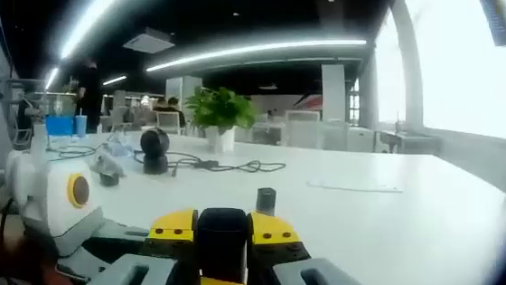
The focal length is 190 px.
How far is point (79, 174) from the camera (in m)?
0.11
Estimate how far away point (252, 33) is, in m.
3.44
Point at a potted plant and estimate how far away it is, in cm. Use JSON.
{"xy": [220, 109], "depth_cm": 86.3}
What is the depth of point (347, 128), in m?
1.14
